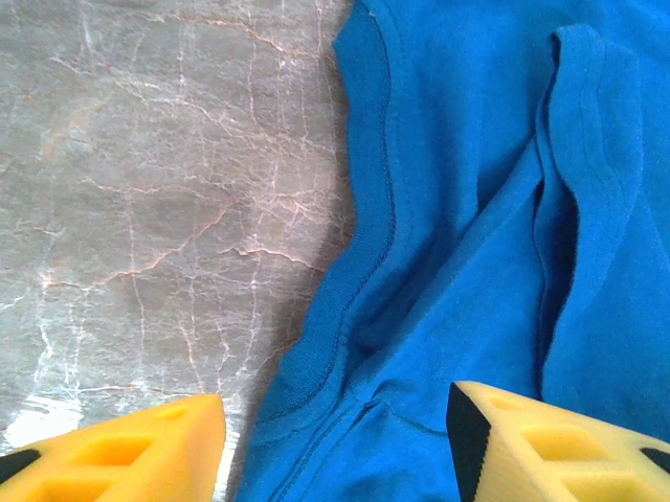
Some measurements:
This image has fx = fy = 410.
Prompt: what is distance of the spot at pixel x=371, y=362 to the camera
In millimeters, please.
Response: 139 millimeters

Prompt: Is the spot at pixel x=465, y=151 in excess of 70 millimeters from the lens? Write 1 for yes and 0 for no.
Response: 1

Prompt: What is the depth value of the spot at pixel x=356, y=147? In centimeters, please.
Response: 14.3 centimeters

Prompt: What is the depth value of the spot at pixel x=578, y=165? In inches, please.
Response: 6.2 inches

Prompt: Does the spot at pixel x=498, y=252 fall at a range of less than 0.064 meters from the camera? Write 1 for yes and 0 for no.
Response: 0

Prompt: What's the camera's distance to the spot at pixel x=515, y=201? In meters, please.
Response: 0.151 meters

